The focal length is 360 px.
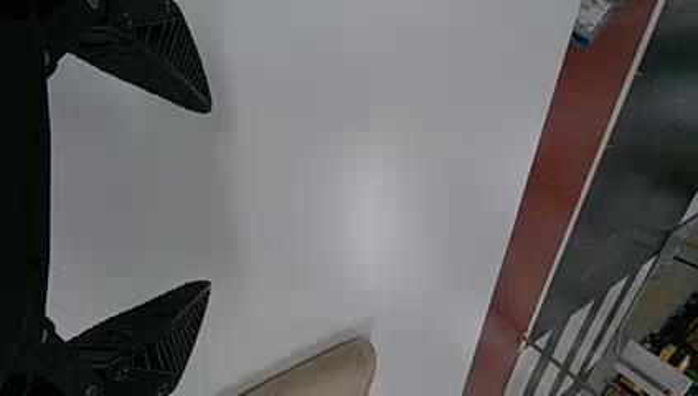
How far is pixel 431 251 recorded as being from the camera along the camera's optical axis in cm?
42.4

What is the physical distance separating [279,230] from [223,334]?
0.105 metres

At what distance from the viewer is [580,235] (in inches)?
116.15

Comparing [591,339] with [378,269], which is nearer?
[378,269]

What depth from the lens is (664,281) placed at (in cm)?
587.5

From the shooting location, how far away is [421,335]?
501 mm

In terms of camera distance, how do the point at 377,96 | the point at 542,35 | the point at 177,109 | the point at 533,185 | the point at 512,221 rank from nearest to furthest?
the point at 177,109 < the point at 377,96 < the point at 542,35 < the point at 512,221 < the point at 533,185

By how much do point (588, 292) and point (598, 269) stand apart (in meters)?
0.313

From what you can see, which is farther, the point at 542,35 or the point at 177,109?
the point at 542,35

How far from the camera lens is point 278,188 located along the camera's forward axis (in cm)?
27.4

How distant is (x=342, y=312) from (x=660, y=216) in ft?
17.486

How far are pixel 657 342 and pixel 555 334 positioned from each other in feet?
17.361

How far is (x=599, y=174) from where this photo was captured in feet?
8.760

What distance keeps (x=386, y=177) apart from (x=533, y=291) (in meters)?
3.140

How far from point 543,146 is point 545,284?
146.3cm

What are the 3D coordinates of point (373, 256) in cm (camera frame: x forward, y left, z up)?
(37.0, -2.6, -6.1)

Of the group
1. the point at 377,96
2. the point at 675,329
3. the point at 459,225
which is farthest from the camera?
the point at 675,329

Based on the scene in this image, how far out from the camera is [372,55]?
27.0 centimetres

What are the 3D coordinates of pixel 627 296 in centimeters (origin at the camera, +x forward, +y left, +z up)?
(492.4, -389.0, -137.1)

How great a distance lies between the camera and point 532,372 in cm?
387.6

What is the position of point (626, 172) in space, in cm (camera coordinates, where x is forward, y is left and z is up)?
(295.7, -232.4, 21.4)

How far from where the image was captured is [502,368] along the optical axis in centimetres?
337.8

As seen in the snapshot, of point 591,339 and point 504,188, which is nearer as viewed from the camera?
point 504,188
